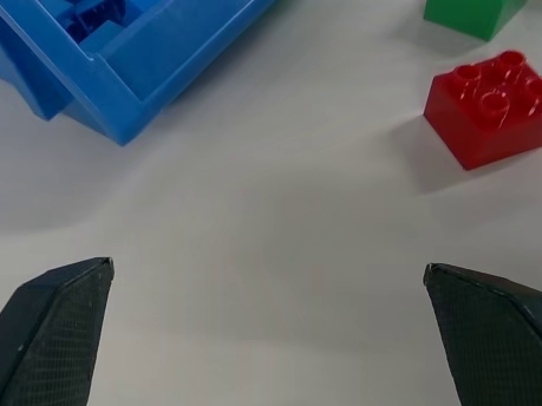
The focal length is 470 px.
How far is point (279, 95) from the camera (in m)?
0.207
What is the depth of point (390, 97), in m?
0.197
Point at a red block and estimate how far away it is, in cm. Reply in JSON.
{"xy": [491, 109], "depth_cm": 16.0}
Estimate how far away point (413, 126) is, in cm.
18.6
